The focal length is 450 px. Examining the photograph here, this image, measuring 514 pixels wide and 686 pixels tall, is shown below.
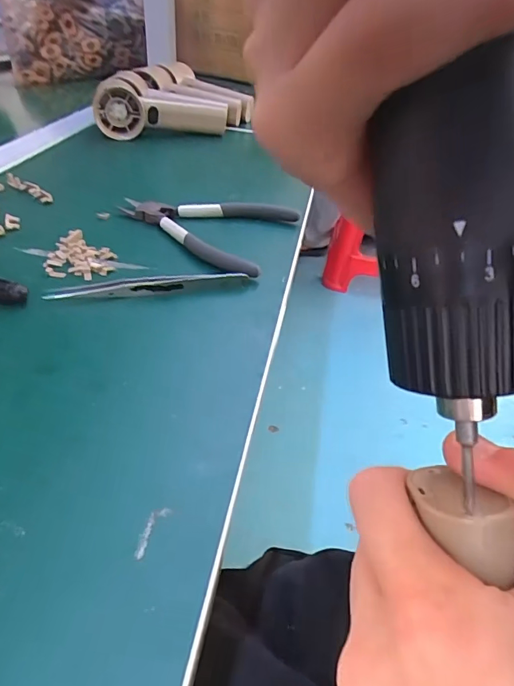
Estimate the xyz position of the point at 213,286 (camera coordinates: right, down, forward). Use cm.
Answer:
(-3.0, -3.9, 30.7)

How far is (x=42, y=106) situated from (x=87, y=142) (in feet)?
1.235

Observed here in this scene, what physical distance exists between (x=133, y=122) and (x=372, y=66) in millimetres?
529

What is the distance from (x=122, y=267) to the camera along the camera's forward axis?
32.2 centimetres

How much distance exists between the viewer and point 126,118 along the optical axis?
0.523 meters

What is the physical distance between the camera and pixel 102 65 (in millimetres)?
801

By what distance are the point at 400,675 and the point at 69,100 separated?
3.036 feet

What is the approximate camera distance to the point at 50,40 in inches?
28.97

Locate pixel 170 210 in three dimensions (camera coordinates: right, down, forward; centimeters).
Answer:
(-7.3, -11.3, 37.9)

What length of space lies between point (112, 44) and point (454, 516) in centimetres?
94.2

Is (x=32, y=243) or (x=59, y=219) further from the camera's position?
(x=59, y=219)

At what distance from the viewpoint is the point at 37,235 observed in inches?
13.55

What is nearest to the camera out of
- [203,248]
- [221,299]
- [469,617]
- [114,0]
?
[469,617]

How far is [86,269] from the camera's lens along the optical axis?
311 mm

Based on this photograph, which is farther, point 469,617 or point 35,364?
point 35,364

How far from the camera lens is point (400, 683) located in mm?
94

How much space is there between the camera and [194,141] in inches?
21.06

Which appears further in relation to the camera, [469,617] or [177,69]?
[177,69]

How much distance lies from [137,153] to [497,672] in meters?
0.537

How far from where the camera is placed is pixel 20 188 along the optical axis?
0.400 metres

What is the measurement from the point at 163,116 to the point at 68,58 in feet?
1.179

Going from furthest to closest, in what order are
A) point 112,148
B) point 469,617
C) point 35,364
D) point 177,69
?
point 177,69
point 112,148
point 35,364
point 469,617

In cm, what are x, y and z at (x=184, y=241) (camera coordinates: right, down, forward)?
(-5.7, -7.9, 34.9)
